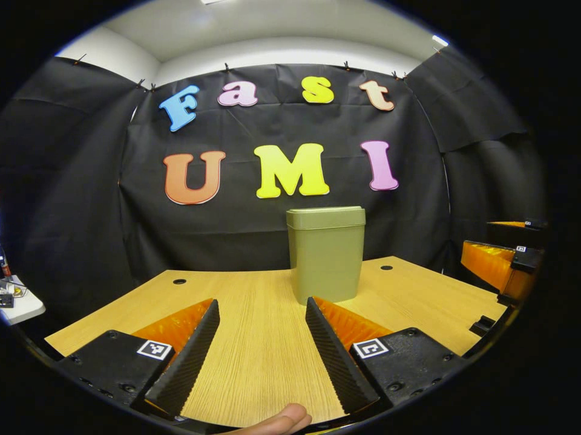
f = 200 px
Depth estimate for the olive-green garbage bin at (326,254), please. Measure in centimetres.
43.3
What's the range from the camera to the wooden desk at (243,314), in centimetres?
40.9
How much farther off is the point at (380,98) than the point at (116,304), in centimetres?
53.9
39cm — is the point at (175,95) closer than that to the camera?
No.
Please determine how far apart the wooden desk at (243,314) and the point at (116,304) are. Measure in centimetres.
37.6
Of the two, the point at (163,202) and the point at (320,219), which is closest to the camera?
point at (320,219)
